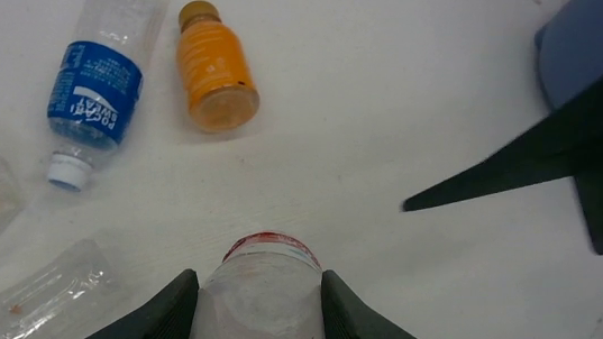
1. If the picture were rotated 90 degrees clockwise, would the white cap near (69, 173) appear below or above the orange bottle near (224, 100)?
above
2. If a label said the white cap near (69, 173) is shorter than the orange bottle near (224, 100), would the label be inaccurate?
no
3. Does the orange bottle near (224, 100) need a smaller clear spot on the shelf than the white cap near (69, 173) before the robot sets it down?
no
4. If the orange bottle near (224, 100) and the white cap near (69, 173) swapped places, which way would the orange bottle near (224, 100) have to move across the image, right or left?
left
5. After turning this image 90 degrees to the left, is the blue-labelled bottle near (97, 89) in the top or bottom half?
bottom
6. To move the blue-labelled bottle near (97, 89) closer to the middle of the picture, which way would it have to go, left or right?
right
